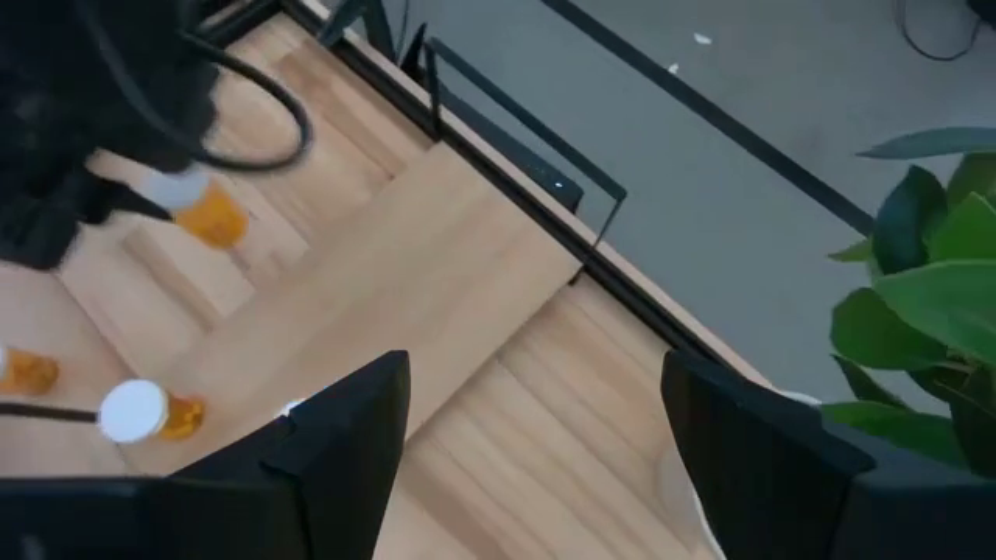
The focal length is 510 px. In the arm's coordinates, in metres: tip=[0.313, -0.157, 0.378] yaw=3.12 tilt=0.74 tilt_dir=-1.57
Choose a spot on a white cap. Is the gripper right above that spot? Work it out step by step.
White cap: pixel (133, 414)
Going straight down, the gripper lands at: (513, 459)
Error right in the image ≈ -0.281 m
Error up in the image ≈ 0.024 m
Image right, in the arm's axes = (cos(yaw), sin(yaw)) = (cos(3.12), sin(3.12)) = (-1.000, 0.022)
Image up, in the arm's axes = (-sin(yaw), cos(yaw)) = (-0.022, -1.000)
Move = error right × image right + error up × image up = -0.281 × (-1.000, 0.022) + 0.024 × (-0.022, -1.000) = (0.280, -0.030) m
New position = tip + move = (0.313, -0.157) + (0.280, -0.030) = (0.593, -0.187) m
Distance to move = √(0.280² + (-0.030)²) = 0.282 m
Lined up (within 0.02 m)? 0.282 ≥ 0.02, so no
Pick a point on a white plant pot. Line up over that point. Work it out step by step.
White plant pot: pixel (676, 490)
Going straight down, the gripper lands at: (513, 459)
Error right in the image ≈ 0.134 m
Error up in the image ≈ -0.026 m
Image right, in the arm's axes = (cos(yaw), sin(yaw)) = (cos(3.12), sin(3.12)) = (-1.000, 0.022)
Image up, in the arm's axes = (-sin(yaw), cos(yaw)) = (-0.022, -1.000)
Move = error right × image right + error up × image up = 0.134 × (-1.000, 0.022) + (-0.026) × (-0.022, -1.000) = (-0.133, 0.029) m
New position = tip + move = (0.313, -0.157) + (-0.133, 0.029) = (0.180, -0.128) m
Distance to move = √((-0.133)² + 0.029²) = 0.136 m
Lined up before the move (within 0.02 m)? 0.136 ≥ 0.02, so no
